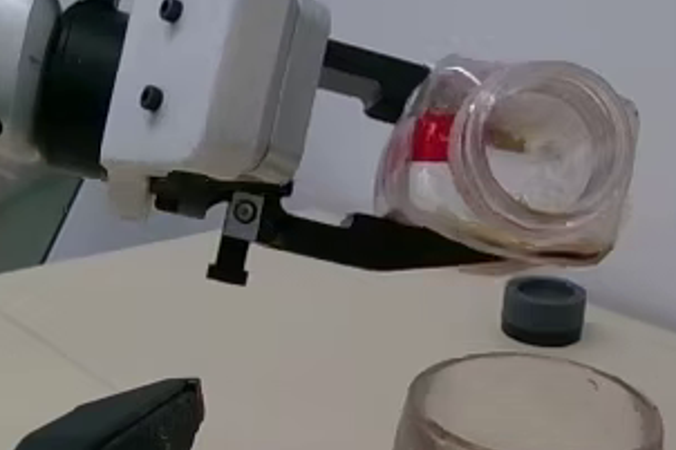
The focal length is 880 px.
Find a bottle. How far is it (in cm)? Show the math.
Location: (509, 155)
Opposite edges: (398, 125), (629, 183)
Size in pixels = √((629 - 398)² + (183 - 125)²) = 238 px
Physical size ≈ 5.6 cm
Distance = focal length × physical size / size in pixels = 880 × 5.6 / 238 = 20.7 cm
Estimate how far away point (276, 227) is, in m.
0.24
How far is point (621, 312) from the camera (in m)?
0.71
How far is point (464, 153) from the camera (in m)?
0.19
